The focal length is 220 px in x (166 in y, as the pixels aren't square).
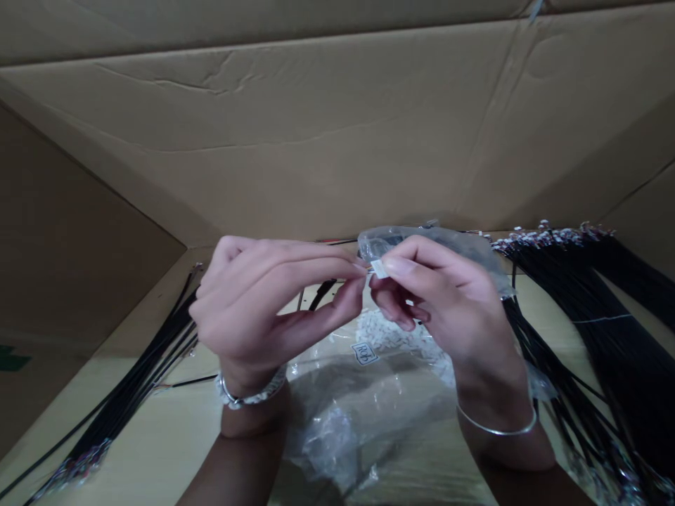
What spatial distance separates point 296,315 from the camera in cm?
12.5

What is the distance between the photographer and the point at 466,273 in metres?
0.115

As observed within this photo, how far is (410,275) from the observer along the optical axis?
0.107 m

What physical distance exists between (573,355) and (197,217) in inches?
32.41

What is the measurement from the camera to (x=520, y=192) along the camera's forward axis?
1.454 ft

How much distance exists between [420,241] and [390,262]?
2.5cm

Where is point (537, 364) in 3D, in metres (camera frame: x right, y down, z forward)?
(0.301, 0.223, 0.303)

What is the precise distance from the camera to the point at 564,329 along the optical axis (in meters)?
0.341

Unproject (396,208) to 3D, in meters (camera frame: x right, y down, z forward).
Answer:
(0.140, -0.139, 0.510)

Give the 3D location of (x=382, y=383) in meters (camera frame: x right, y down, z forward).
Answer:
(0.068, 0.260, 0.322)

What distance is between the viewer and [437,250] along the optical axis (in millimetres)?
119

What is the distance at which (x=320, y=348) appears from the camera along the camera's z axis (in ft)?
1.221

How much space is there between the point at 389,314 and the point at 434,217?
0.470 meters

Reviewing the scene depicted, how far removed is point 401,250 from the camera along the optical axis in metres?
0.122

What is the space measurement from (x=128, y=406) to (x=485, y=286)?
0.544 m

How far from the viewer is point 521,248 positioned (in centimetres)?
44.3
